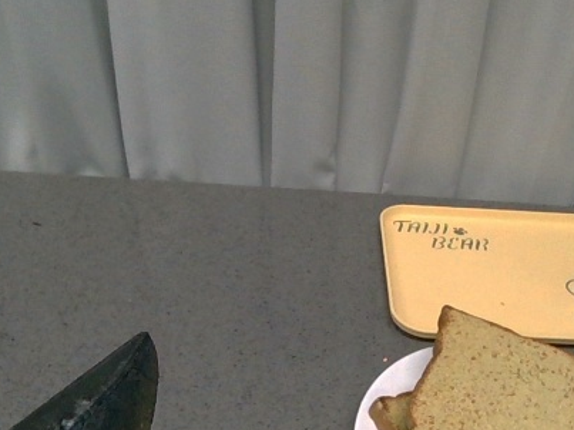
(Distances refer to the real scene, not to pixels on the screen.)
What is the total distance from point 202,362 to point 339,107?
36.0cm

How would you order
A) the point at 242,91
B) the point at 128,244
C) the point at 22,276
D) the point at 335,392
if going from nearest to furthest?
the point at 335,392 → the point at 22,276 → the point at 128,244 → the point at 242,91

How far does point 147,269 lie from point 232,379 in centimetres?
18.5

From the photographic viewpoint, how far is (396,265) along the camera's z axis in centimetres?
59.9

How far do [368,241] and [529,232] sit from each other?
200 mm

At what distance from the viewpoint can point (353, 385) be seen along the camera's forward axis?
45.1cm

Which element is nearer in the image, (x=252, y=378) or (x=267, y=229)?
(x=252, y=378)

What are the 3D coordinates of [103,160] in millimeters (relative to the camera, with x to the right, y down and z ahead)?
(-238, -71, 771)

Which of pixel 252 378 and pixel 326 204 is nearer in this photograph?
pixel 252 378

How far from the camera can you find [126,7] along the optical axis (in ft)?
2.137

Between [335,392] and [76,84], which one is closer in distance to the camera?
[335,392]

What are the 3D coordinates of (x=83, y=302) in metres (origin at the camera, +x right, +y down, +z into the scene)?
(-0.191, 0.083, 0.548)

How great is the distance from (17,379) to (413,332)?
1.081 feet

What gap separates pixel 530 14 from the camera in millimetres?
612

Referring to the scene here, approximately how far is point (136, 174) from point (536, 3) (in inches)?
20.59

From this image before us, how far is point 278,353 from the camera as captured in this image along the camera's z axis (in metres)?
0.485

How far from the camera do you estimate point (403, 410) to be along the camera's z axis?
1.212 feet

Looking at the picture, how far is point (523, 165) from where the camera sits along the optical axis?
0.705 meters

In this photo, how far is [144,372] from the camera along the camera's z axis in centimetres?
9.3

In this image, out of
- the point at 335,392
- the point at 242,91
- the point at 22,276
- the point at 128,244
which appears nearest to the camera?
the point at 335,392

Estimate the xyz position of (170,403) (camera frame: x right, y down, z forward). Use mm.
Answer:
(-89, 145, 436)

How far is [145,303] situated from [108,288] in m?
0.047

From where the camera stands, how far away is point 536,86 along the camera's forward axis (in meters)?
0.651
